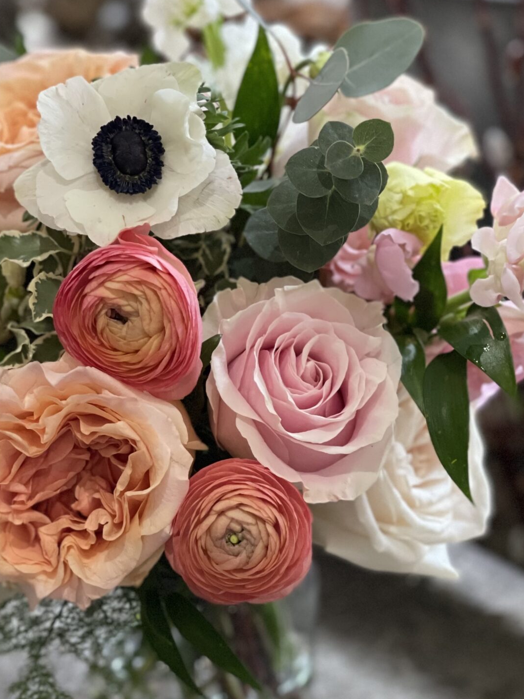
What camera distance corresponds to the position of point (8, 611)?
2.35 ft

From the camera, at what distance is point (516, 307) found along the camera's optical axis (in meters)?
0.60

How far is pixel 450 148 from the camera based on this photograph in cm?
68

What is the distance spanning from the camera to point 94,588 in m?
0.58

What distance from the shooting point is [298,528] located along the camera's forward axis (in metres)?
0.57

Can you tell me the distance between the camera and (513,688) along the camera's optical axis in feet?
3.41

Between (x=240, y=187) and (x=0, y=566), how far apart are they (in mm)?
204

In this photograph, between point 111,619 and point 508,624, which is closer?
point 111,619

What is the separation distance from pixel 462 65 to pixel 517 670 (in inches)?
34.1

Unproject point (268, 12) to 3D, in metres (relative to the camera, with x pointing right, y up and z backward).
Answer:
(0.01, 0.61, -2.37)

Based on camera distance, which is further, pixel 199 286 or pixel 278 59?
pixel 278 59

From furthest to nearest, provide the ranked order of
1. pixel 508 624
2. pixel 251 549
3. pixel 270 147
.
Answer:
1. pixel 508 624
2. pixel 270 147
3. pixel 251 549

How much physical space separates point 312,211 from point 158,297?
0.09 meters

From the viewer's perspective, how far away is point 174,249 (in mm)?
636

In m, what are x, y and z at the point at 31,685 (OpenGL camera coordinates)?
(-0.13, -0.18, -0.68)

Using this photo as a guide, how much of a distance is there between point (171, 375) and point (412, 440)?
0.16m

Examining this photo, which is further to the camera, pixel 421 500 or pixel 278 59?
pixel 278 59

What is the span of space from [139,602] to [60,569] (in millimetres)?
100

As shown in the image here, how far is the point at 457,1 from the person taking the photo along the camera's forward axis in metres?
1.58

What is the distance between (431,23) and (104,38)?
3.10 feet

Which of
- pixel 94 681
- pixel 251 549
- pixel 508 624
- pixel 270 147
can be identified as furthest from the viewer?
pixel 508 624

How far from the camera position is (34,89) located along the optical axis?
2.21 ft

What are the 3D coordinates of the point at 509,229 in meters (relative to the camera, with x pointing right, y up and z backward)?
(0.11, 0.05, -0.58)
